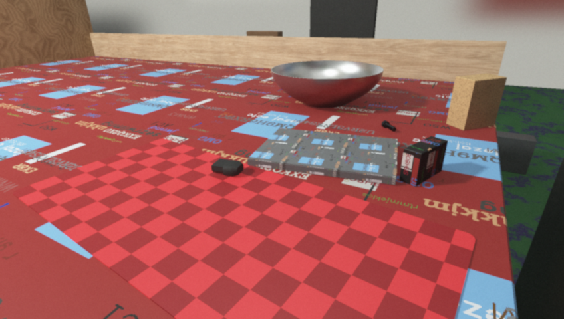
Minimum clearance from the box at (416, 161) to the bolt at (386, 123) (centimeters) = 12.6 cm
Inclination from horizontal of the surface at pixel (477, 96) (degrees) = 90°
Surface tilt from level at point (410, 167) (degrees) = 90°
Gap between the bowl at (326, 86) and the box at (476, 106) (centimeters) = 13.6 cm
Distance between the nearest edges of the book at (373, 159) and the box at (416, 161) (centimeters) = 0.4 cm
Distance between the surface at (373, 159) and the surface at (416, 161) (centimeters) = 6.5 cm
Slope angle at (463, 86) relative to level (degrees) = 90°
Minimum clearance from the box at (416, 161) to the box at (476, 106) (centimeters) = 17.6 cm
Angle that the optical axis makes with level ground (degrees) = 25°
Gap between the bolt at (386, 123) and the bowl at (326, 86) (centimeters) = 8.8 cm
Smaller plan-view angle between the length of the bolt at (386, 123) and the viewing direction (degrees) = 13°
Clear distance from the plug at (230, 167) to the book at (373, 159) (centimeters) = 1.4 cm
